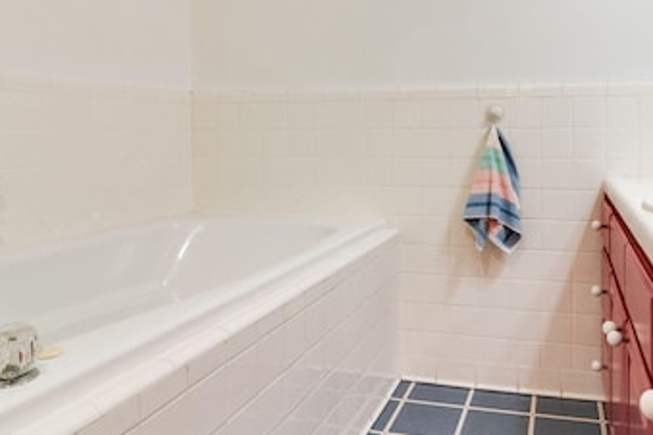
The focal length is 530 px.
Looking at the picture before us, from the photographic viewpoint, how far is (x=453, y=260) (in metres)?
2.00

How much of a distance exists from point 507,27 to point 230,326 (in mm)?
1412

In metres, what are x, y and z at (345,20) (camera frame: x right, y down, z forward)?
(0.08, -0.78, 2.05)

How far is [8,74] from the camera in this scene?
1.70m

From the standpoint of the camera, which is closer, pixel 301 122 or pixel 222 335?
pixel 222 335

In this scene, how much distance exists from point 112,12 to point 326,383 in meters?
1.50

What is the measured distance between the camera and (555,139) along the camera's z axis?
1781 millimetres

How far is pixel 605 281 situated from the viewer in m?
1.64

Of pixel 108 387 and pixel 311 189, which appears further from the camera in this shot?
pixel 311 189

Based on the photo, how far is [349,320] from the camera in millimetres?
1625

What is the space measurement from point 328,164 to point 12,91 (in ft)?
3.36

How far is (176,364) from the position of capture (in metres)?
0.96

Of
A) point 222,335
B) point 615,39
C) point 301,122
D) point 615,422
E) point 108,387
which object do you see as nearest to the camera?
point 108,387

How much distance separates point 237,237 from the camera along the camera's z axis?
2162 millimetres

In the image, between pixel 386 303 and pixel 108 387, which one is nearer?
pixel 108 387

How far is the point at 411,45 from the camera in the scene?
6.42 ft

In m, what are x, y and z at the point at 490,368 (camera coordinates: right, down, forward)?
(0.62, 0.56, 2.00)

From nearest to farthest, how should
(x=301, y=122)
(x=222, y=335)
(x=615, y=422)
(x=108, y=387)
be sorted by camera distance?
(x=108, y=387), (x=222, y=335), (x=615, y=422), (x=301, y=122)

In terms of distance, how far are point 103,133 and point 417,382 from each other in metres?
1.47

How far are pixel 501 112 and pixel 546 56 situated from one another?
26 cm

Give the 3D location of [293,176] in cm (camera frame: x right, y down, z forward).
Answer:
(-12, -18, 223)

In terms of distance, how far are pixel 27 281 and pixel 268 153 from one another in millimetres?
927

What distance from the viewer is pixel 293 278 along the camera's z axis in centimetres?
139
